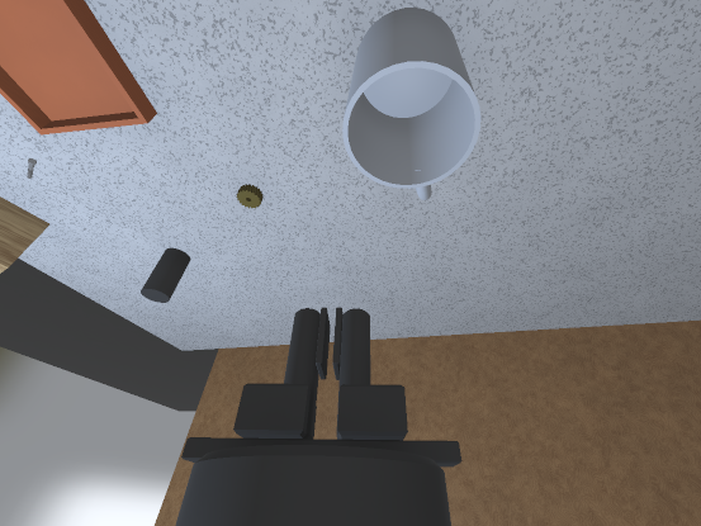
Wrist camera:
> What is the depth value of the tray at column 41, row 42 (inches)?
Around 9.4 inches.
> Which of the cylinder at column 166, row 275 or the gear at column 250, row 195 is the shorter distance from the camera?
The gear.
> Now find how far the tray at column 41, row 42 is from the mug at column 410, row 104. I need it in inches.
Around 11.2 inches.
